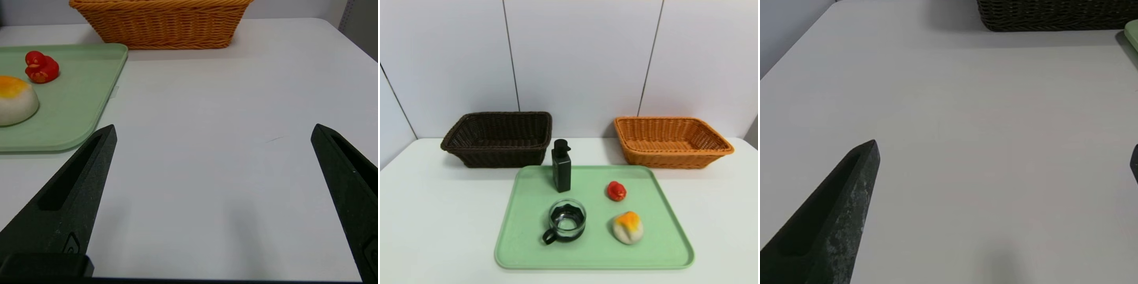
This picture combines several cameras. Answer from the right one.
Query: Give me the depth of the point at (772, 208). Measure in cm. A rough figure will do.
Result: 25 cm from the camera.
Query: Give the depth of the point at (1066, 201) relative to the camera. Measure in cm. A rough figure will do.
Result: Roughly 22 cm from the viewpoint.
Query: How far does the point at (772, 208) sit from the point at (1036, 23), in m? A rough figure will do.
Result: It's about 0.37 m.
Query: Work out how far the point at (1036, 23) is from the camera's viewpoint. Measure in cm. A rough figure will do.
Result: Estimated at 44 cm.
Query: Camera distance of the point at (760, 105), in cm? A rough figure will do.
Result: About 36 cm from the camera.
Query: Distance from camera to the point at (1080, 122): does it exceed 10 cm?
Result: Yes
